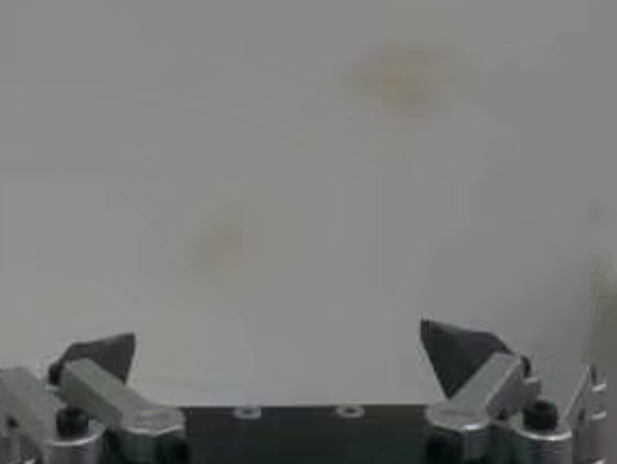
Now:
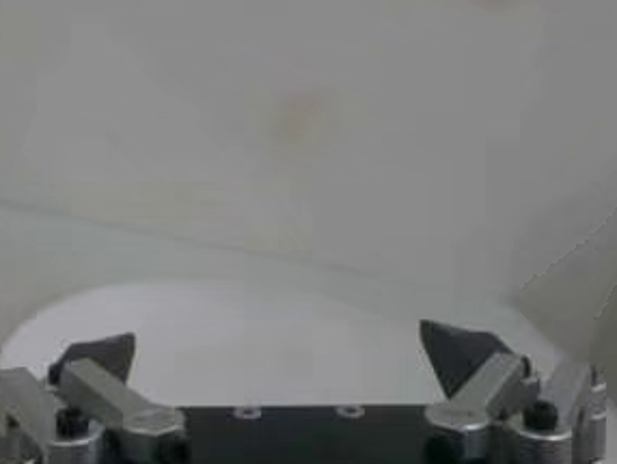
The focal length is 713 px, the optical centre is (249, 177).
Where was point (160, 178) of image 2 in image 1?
[89, 312]
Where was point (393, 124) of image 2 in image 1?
[328, 239]
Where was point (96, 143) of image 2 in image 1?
[18, 281]
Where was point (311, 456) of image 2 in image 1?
on the gripper
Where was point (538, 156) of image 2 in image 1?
[479, 261]
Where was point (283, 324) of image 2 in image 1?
out of view
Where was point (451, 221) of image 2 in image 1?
[397, 334]
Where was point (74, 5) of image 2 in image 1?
out of view
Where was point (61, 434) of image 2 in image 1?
on the gripper
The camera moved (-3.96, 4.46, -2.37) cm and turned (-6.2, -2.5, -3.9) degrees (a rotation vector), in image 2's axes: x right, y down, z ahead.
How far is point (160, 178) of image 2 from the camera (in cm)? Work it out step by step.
In image 1: (89, 312)
Lens distortion: small
Corrected for the turn = (89, 312) rotated by (6.2, 2.5, 3.9) degrees = (117, 223)
Parallax in y = 223 − 178 = 45 px
Pixels from centre = 223 − 177 = 46 px
Depth = (focal length × move down − pixels from centre × move ahead) ÷ parallax = (713 × 4.46 − 46 × (-2.37)) ÷ 45 = (3179.98 − (-109.02)) ÷ 45 = 3289 ÷ 45 = 73.1 cm
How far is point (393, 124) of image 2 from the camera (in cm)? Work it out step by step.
In image 1: (328, 239)
Lens distortion: small
Corrected for the turn = (328, 239) rotated by (6.2, 2.5, 3.9) degrees = (358, 168)
Parallax in y = 168 − 124 = 44 px
Pixels from centre = 168 − 177 = -9 px
Depth = (focal length × move down − pixels from centre × move ahead) ÷ parallax = (713 × 4.46 − (-9) × (-2.37)) ÷ 44 = (3179.98 − 21.33) ÷ 44 = 3158.65 ÷ 44 = 71.8 cm
